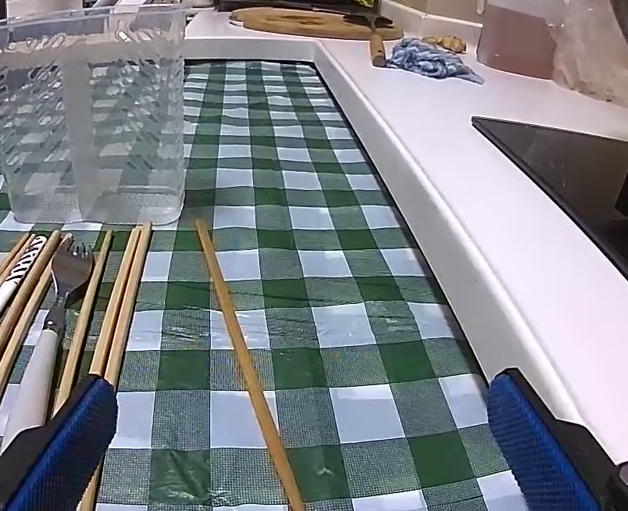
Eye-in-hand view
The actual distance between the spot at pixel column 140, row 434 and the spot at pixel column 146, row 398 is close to 2.1 centimeters.
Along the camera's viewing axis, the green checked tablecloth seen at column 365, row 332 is 26.3 centimeters out.
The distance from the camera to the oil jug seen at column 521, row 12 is 66.5 centimeters.
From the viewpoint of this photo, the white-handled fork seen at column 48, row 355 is 21.1 centimeters away.
